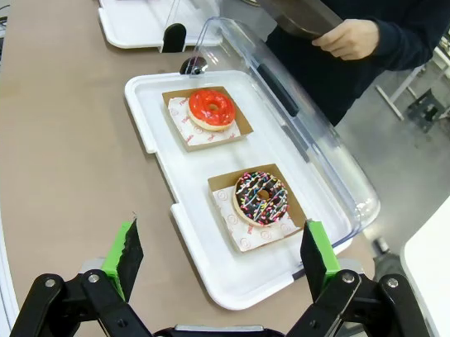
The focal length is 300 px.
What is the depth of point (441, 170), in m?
2.57
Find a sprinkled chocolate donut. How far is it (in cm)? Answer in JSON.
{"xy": [260, 194], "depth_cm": 47.4}
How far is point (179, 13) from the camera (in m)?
0.81
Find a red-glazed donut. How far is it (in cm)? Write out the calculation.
Position in the image: (211, 109)
Opposite edges: (189, 109), (235, 109)
Size in the image = 235 − 189 = 46 px
True size ≈ 9.1 cm
Distance = focal length × true size ÷ size in the image = 300 × 9.1 ÷ 46 = 59.3 cm
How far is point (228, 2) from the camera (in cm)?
307.9
